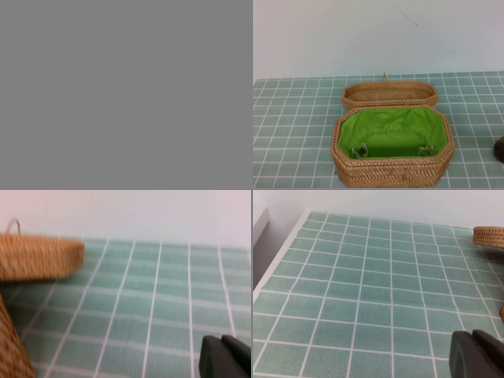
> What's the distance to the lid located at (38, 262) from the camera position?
23.7 centimeters.
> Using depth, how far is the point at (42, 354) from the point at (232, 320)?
22.2 centimeters.
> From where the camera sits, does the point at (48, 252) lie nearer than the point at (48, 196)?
Yes.
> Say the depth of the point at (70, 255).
26.7 centimeters.
